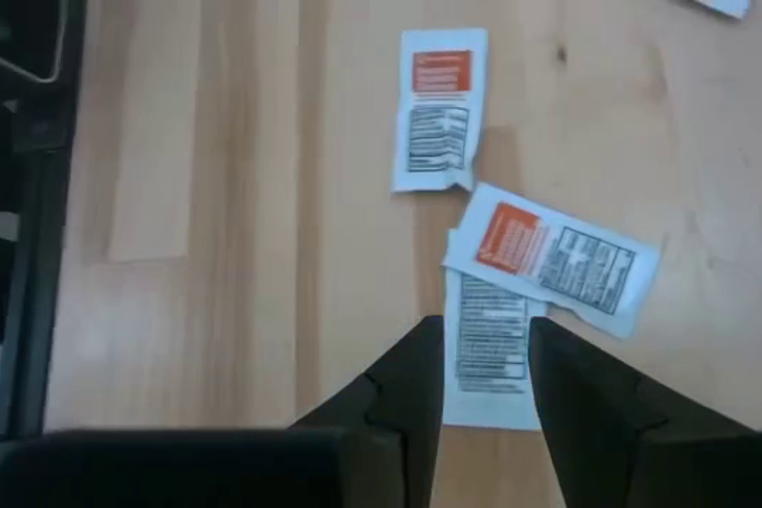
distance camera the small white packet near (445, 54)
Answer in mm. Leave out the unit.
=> 172
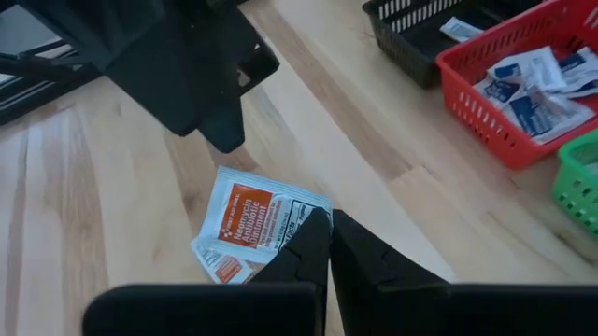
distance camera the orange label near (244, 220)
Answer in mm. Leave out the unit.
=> 110
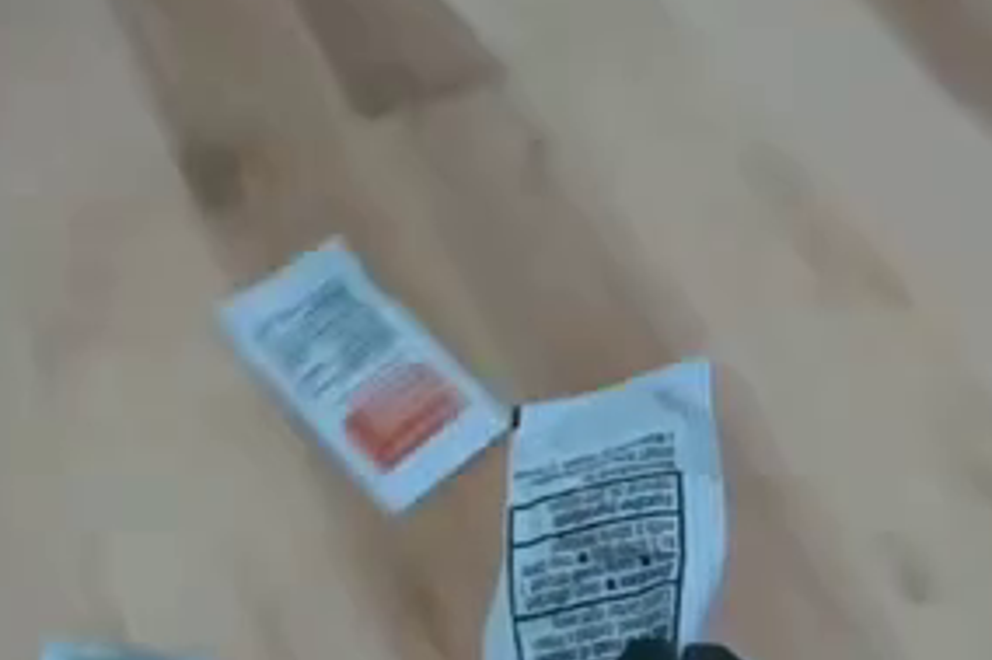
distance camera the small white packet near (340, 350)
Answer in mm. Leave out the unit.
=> 239
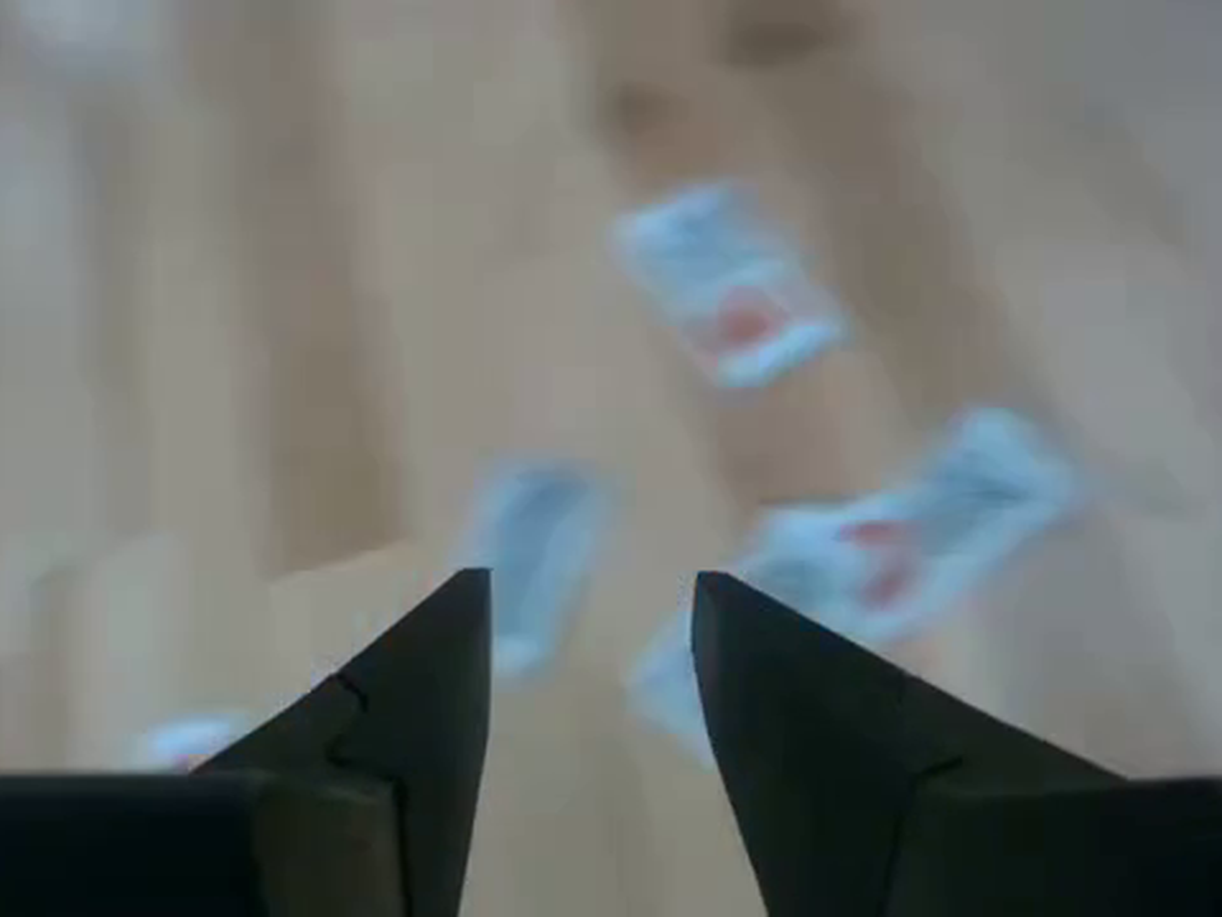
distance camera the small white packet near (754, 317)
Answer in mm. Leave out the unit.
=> 227
